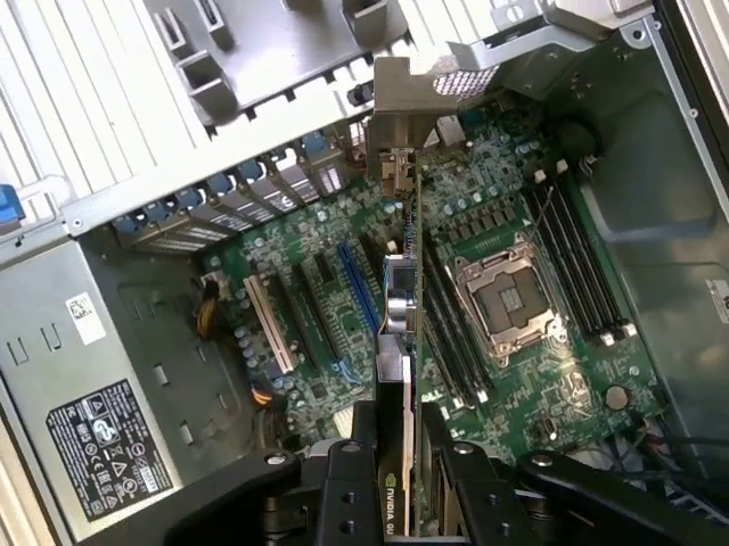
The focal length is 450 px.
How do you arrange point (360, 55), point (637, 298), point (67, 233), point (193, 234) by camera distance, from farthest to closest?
point (360, 55) > point (637, 298) > point (193, 234) > point (67, 233)

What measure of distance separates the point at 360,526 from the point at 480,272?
31.8 cm

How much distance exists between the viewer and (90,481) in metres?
0.242

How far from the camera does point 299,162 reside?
27.3 cm

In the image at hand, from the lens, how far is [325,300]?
1.258 ft

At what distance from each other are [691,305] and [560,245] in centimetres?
10.5

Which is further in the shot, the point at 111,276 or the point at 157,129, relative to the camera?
the point at 157,129

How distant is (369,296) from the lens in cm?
38.3

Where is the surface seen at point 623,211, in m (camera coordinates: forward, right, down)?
(0.344, 0.199, -0.051)

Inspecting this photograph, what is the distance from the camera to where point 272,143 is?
23.4 cm

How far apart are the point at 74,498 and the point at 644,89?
393 millimetres

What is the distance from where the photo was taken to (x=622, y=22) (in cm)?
23.5

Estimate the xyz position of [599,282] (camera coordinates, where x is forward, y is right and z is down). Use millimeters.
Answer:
(379, 198, 4)

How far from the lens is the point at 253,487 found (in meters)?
0.098

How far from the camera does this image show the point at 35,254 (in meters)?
0.239

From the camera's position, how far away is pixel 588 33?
0.244 m

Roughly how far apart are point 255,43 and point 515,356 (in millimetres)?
358

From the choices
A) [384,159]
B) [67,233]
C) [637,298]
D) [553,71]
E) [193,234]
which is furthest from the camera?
[637,298]

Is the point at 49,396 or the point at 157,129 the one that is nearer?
the point at 49,396

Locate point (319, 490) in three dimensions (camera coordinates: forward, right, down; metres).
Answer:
(0.107, -0.011, 0.051)

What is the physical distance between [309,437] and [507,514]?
32.3cm

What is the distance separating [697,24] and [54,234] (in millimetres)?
355
